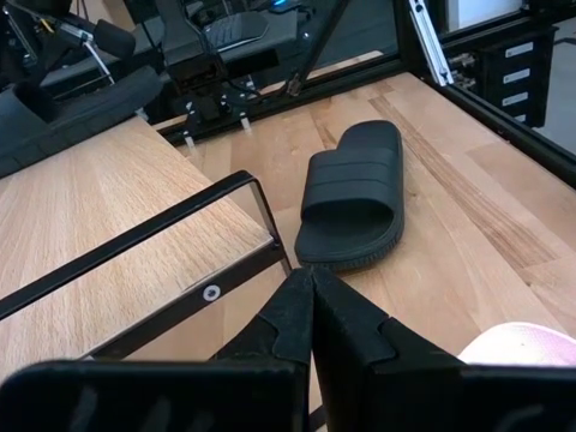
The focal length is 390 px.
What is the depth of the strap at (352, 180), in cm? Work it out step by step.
Actual span ≈ 8.8 cm
Opposite edges: (306, 184), (397, 177)
Span in pixels = sqrt((397 - 306)^2 + (184 - 177)^2) = 91 px
Depth = focal length * actual span / span in pixels = 390 * 8.8 / 91 = 37.7 cm
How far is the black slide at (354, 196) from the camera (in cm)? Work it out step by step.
Actual span ≈ 9.3 cm
Opposite edges: (304, 196), (402, 196)
Span in pixels = 402 - 304 = 98 px
Depth = focal length * actual span / span in pixels = 390 * 9.3 / 98 = 37.0 cm
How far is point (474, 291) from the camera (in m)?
0.30
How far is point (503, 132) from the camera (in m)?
0.47
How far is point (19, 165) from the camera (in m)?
0.38
